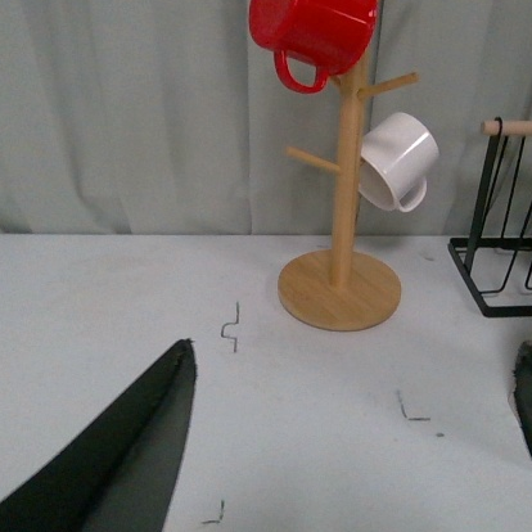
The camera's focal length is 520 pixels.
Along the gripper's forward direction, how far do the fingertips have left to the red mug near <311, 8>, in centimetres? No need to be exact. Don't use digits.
Thirty centimetres

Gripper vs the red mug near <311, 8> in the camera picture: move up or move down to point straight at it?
Up

